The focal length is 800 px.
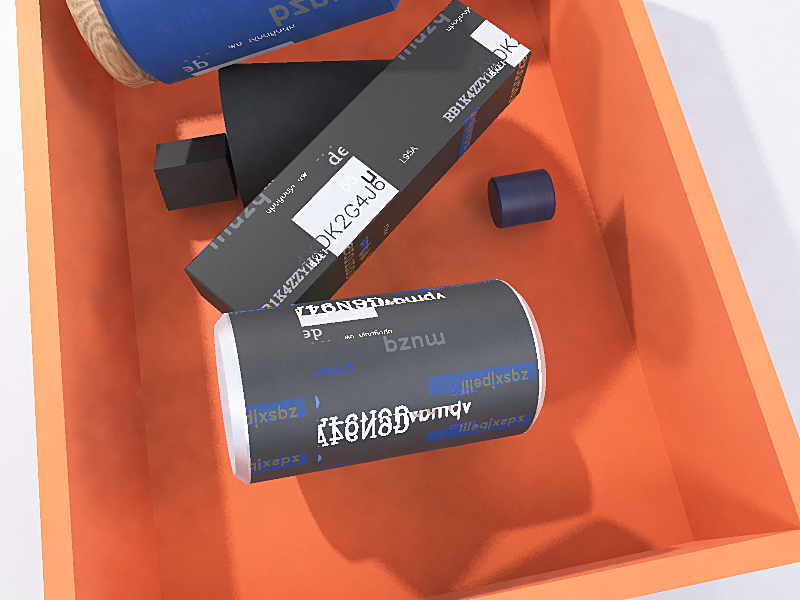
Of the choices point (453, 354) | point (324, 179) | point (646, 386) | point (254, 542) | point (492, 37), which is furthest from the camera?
point (646, 386)

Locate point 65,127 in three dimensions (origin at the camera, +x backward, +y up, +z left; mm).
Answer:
(-391, 85, 164)

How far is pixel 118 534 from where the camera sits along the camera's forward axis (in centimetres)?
36.0

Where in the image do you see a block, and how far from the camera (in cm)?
(195, 171), 44.9 cm

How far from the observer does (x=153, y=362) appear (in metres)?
0.448

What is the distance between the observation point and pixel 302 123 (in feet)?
1.330

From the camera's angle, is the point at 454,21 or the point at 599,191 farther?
the point at 599,191

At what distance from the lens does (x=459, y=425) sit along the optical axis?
0.305 m

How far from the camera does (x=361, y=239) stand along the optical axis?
0.358 meters

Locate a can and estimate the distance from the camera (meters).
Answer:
[376, 377], 0.289 meters

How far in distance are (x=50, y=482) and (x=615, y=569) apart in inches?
8.71

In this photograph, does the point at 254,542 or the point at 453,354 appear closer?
the point at 453,354

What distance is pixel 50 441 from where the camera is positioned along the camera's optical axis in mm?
317

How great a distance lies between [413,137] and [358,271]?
119mm

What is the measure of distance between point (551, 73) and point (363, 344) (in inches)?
11.65

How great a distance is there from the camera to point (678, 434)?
0.415 m

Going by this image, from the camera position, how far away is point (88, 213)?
403 millimetres

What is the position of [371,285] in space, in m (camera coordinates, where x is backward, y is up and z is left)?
(-0.465, 0.008, 0.017)

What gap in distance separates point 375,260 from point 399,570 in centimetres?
17.4
